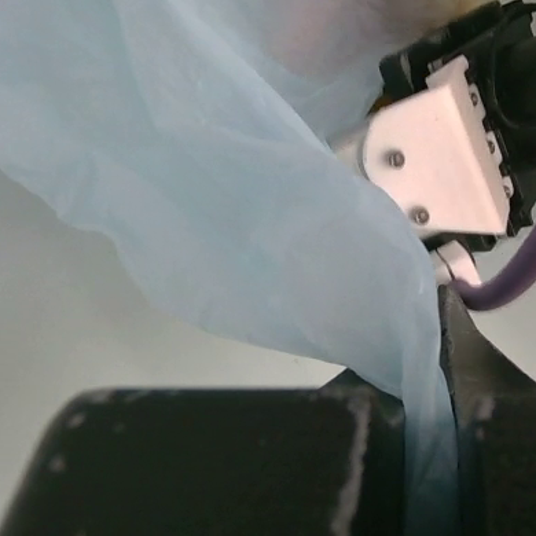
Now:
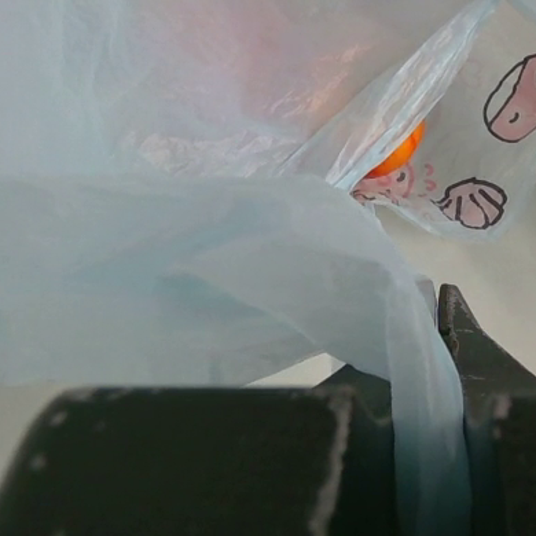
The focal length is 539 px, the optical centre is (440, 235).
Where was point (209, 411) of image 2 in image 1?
on the gripper
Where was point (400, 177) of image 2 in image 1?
hidden
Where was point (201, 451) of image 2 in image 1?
on the gripper
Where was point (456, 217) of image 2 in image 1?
hidden
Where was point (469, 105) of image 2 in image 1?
hidden
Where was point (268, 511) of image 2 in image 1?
on the gripper
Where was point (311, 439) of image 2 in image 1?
on the gripper
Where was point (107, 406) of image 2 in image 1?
on the gripper
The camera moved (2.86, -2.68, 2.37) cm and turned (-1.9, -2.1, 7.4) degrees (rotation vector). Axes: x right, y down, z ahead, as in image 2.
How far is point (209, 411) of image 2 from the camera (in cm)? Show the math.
Match in image 1: it moves with the camera, so can't triangulate
Depth: about 3.4 cm
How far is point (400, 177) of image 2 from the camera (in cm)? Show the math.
Match in image 1: hidden, so can't triangulate
Depth: about 33.2 cm
